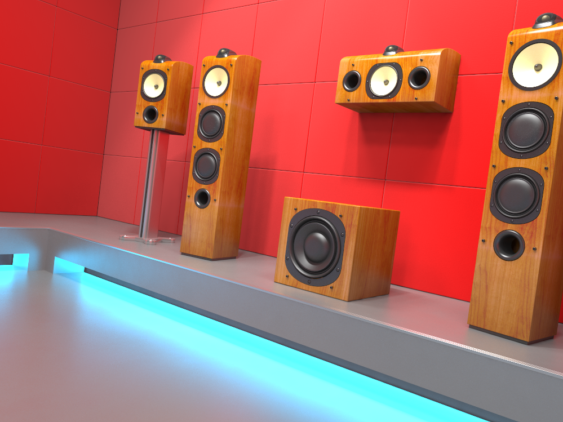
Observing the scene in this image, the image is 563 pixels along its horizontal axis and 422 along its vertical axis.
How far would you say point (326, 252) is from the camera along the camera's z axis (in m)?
1.94

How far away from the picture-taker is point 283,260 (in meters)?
2.06

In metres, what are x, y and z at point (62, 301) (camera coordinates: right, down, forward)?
(-1.01, 0.42, 2.31)

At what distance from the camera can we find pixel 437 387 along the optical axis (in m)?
1.46

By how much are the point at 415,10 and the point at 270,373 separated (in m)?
1.81

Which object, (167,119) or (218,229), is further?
(167,119)

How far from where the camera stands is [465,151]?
2.23m

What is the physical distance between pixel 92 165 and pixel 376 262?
2.76 meters

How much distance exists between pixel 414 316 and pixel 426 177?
808 millimetres

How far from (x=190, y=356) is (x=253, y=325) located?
0.86 feet

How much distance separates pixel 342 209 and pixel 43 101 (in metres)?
2.69

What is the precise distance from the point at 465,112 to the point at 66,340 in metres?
1.89

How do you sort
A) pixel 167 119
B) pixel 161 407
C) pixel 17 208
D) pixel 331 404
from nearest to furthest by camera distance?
pixel 161 407 → pixel 331 404 → pixel 167 119 → pixel 17 208

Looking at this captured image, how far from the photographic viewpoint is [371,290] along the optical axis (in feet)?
6.57

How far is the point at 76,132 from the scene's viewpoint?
12.5 feet

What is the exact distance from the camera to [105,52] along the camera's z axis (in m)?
3.92

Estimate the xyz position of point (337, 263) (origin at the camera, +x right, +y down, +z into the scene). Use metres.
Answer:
(0.21, 0.20, 1.90)

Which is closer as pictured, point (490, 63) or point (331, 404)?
point (331, 404)

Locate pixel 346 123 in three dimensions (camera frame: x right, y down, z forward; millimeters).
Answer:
(342, -460, 2620)

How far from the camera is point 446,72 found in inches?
84.8

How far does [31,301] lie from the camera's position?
7.33ft

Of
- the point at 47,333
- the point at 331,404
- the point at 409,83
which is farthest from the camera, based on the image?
the point at 409,83

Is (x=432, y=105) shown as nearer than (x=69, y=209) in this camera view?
Yes
